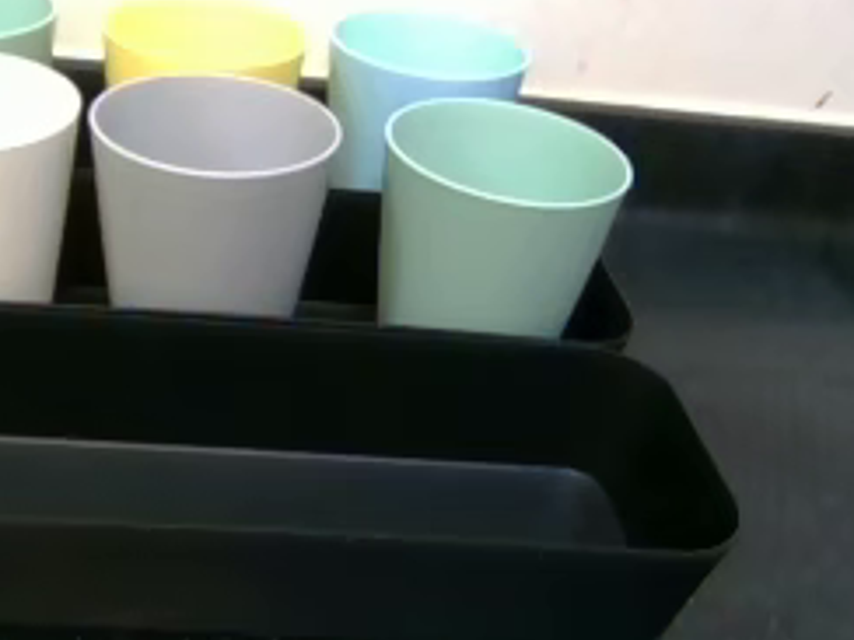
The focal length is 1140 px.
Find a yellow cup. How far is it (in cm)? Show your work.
Location: (169, 33)
Edges: (106, 41), (302, 41)
Apparent size = 302 − 106 = 196 px
True size ≈ 7.9 cm
Distance from the camera = focal length × true size ÷ apparent size = 1140 × 7.9 ÷ 196 = 45.9 cm
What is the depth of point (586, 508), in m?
0.35
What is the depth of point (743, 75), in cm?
50.0
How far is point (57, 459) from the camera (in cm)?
34.6
